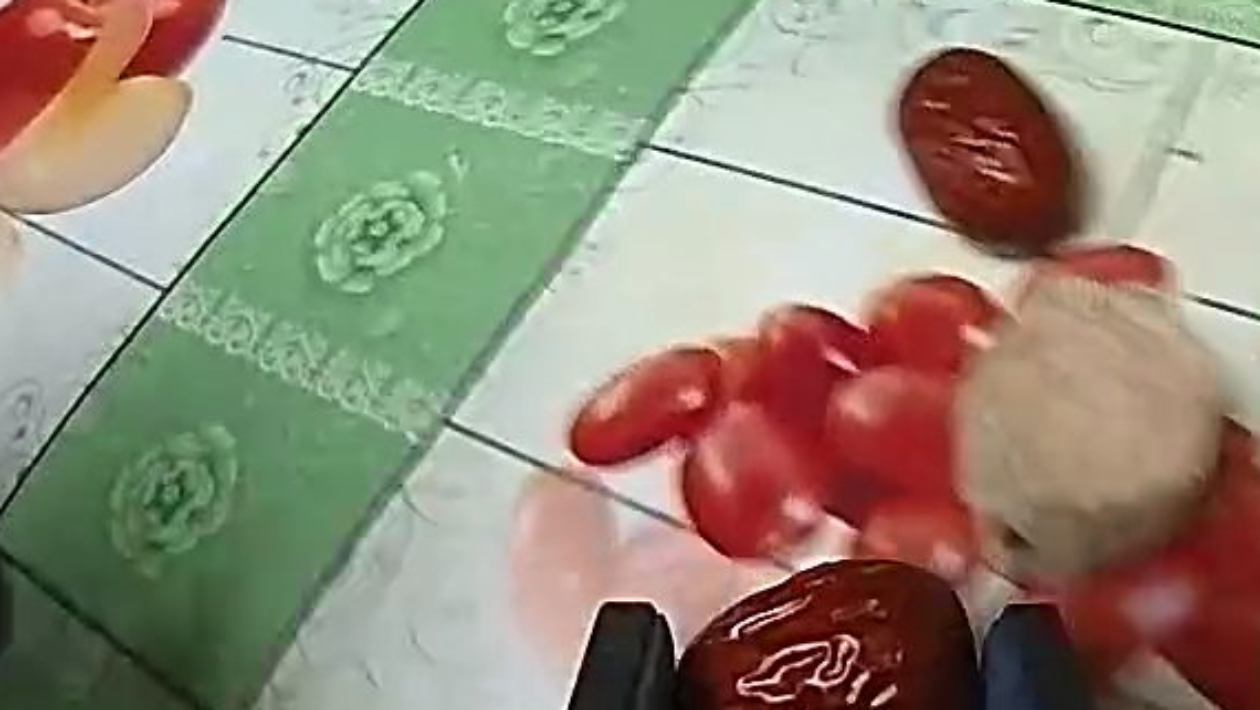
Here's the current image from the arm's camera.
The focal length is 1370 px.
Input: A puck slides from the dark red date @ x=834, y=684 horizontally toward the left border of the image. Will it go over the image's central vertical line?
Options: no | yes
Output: yes
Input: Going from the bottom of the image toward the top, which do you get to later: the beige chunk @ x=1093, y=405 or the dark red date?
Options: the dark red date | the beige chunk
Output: the beige chunk
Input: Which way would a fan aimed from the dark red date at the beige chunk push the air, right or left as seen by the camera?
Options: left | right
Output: right
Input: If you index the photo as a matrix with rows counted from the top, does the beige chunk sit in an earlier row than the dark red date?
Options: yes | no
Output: yes
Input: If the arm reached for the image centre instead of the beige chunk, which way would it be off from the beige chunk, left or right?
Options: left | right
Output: left
